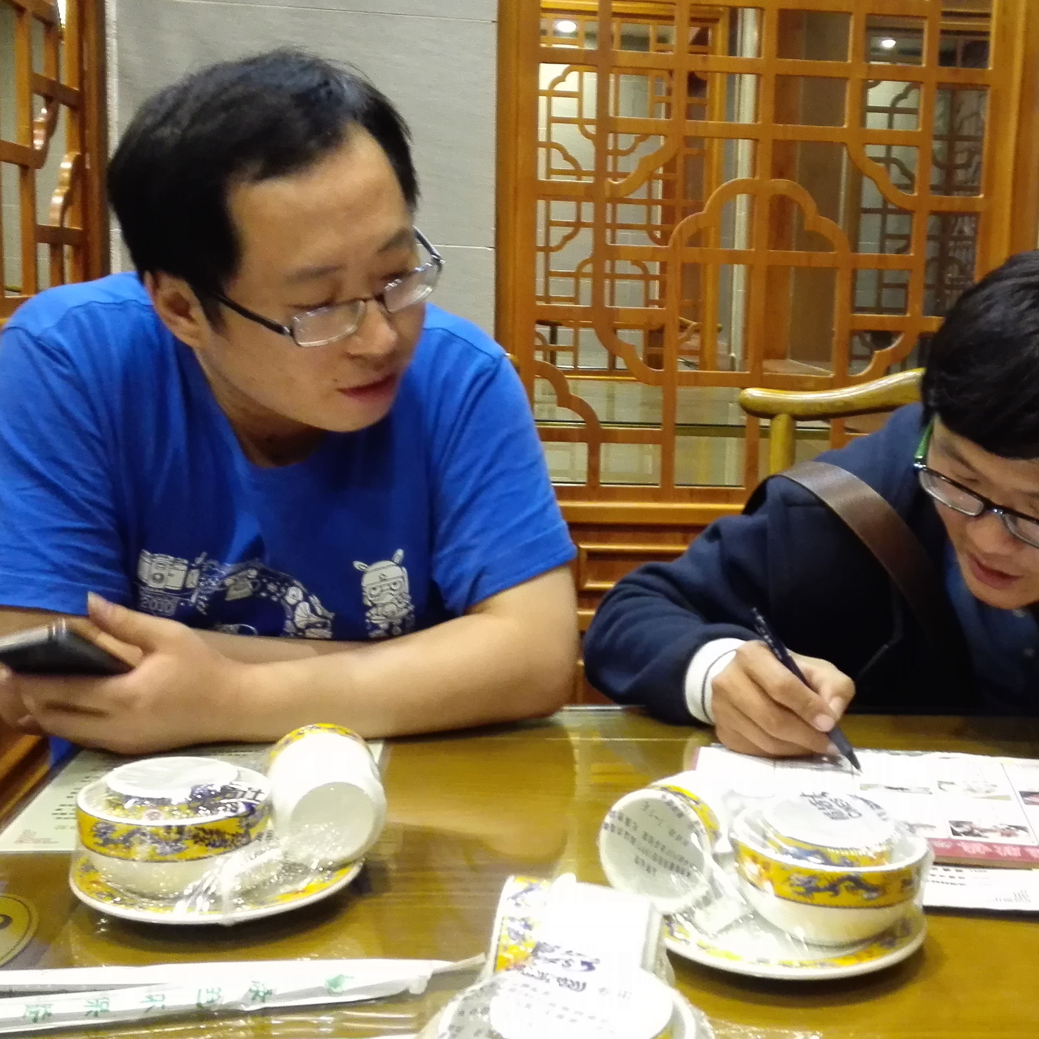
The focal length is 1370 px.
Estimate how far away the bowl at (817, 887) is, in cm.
70.4
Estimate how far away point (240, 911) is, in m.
0.744
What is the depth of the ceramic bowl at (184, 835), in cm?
72.5
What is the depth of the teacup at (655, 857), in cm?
75.5
